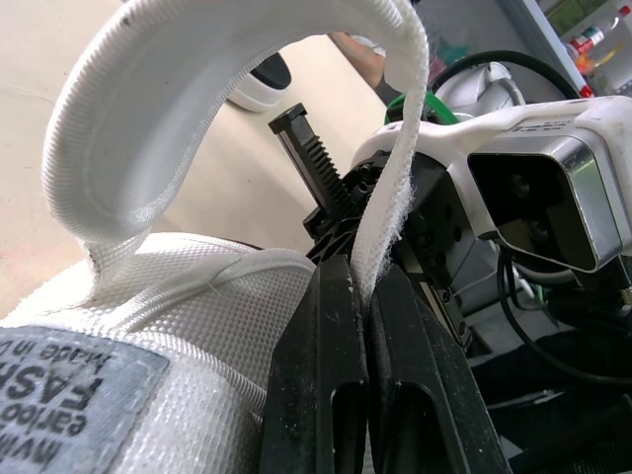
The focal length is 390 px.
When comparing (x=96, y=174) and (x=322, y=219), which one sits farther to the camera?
(x=322, y=219)

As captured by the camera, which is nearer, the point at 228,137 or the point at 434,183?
the point at 434,183

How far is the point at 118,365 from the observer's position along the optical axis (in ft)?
0.204

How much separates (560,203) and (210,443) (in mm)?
104

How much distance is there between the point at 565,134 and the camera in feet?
0.337

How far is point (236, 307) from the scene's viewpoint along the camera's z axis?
0.308 feet

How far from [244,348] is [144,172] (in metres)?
0.043

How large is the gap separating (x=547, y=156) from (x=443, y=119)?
73 millimetres

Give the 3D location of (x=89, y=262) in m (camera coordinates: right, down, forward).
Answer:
(-0.048, 0.005, 0.081)

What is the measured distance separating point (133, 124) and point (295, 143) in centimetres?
9.1

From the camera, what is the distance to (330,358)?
0.060 meters

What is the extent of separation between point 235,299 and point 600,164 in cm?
10.0

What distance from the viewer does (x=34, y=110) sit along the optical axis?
0.165 meters

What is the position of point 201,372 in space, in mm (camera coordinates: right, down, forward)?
(-20, 24, 68)

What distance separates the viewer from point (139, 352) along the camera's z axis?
6.5 cm

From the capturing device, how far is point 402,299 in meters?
0.073

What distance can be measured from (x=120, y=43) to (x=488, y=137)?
11.4 centimetres

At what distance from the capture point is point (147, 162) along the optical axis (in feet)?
0.231

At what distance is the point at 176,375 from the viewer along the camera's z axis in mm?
65

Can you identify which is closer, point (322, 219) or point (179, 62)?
point (179, 62)

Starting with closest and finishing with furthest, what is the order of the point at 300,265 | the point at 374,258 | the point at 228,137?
the point at 374,258 → the point at 300,265 → the point at 228,137

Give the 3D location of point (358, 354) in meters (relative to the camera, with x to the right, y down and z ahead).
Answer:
(0.007, 0.018, 0.061)

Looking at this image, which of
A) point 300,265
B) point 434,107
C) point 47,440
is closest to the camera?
point 47,440
